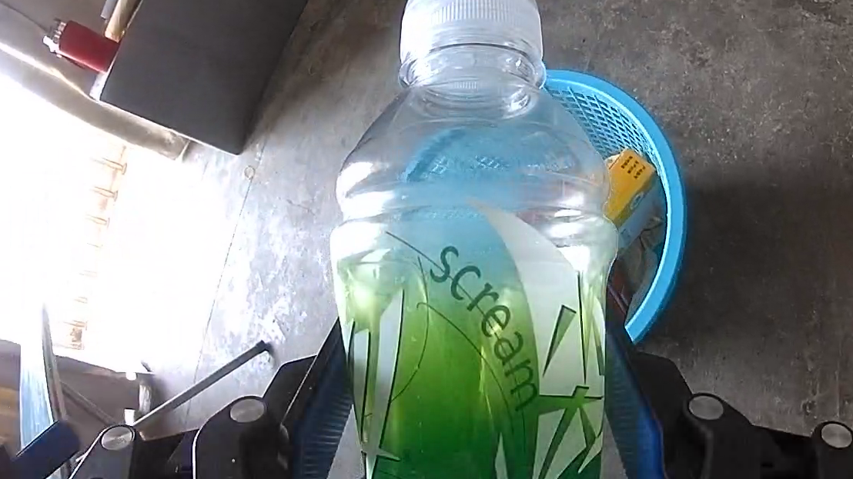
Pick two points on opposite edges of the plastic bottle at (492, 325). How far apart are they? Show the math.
Physical size ≈ 5.0 cm
Endpoints: (342, 325), (603, 325)
Size in the image = 603 - 342 = 261 px
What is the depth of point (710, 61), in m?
0.493
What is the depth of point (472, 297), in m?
0.080
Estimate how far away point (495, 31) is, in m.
0.109
